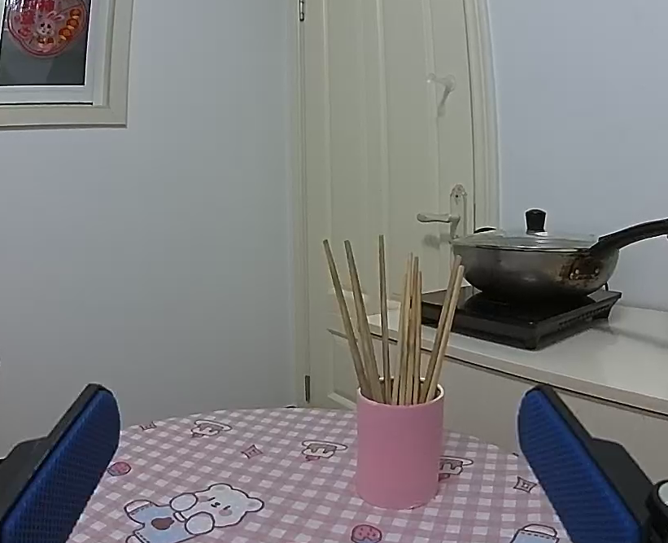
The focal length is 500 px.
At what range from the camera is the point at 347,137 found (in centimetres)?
168.0

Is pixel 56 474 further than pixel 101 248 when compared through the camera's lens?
No

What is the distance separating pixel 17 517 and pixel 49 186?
1709mm

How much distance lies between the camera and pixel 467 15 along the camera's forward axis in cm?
118.4

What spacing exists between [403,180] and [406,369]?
1.067m

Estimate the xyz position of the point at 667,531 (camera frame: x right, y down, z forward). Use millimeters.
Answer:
(55, 43, 61)

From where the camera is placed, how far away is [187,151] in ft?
5.738

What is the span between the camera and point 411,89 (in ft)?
4.596

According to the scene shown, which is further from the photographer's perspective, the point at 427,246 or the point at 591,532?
the point at 427,246

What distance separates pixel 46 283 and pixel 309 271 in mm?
977

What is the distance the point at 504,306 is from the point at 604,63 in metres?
0.600

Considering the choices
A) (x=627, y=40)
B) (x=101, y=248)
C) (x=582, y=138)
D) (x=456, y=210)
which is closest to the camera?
(x=627, y=40)

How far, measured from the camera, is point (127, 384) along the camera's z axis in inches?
66.69

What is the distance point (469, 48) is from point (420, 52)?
0.193 metres

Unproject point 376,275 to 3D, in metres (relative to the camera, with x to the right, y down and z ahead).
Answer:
(0.136, 0.013, 1.619)

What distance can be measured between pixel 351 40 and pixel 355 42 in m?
0.029

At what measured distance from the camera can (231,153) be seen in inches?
72.56

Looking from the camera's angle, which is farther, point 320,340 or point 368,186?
point 320,340

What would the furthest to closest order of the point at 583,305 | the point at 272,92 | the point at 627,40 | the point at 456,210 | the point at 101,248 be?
the point at 272,92 > the point at 101,248 > the point at 456,210 > the point at 627,40 > the point at 583,305

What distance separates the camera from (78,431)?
89 millimetres

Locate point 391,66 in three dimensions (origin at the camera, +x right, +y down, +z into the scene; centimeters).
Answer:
(18.2, -63.0, 146.3)

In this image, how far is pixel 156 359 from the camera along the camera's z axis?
5.755 feet

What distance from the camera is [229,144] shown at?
183.5cm
